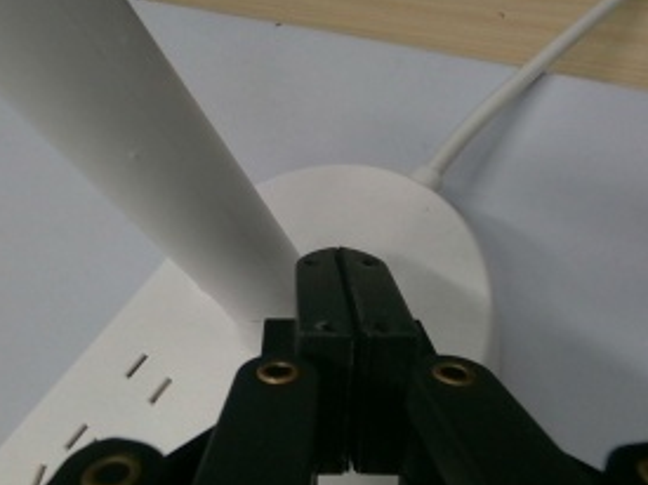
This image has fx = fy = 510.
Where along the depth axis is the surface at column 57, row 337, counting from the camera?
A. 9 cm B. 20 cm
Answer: B. 20 cm
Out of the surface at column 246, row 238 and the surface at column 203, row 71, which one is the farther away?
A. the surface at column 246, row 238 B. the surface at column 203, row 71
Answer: B. the surface at column 203, row 71
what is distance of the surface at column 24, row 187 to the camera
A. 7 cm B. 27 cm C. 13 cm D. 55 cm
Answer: B. 27 cm
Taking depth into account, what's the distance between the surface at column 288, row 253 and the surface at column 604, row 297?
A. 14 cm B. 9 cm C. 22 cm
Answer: B. 9 cm
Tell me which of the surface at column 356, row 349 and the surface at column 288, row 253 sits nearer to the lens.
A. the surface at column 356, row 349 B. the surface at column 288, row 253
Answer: A. the surface at column 356, row 349
